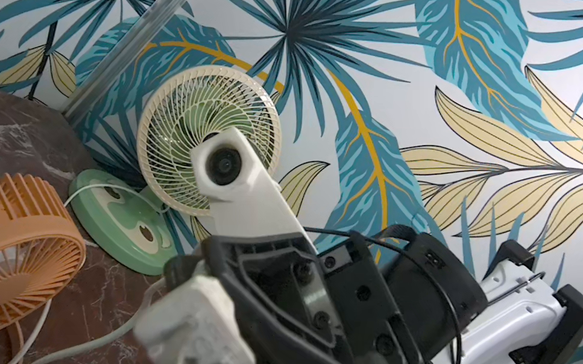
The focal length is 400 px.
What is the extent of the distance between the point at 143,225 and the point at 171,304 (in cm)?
66.1

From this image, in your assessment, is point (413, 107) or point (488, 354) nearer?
point (488, 354)

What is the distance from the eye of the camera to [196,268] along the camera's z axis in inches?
5.05

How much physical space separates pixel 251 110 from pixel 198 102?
3.39 inches

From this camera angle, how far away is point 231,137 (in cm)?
22.2

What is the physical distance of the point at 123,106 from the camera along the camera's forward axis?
89.5cm

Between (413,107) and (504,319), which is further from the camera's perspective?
(413,107)

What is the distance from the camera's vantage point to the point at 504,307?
1.255ft

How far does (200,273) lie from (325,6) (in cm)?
78.8

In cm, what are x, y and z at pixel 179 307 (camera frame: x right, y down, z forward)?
(-2.5, 2.6, 9.3)

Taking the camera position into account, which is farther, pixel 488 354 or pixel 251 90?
pixel 251 90

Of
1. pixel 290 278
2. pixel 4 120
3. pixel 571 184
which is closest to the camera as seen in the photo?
pixel 290 278

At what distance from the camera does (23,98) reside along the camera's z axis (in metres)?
0.743

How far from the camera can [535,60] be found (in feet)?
2.365

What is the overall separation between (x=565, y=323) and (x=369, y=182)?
396 mm

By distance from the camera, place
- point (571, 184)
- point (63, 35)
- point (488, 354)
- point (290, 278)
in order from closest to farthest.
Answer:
point (290, 278) < point (488, 354) < point (571, 184) < point (63, 35)

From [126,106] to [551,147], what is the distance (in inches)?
33.26

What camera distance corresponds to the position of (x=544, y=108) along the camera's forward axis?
71.3cm

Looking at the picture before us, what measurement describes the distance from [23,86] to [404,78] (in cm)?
74.5

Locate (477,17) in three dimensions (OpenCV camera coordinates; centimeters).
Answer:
(34.5, -28.9, 74.7)

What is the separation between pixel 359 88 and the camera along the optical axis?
0.781 metres

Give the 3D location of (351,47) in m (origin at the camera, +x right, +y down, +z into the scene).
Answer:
(0.118, -0.252, 0.792)

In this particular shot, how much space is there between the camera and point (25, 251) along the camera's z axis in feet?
1.020
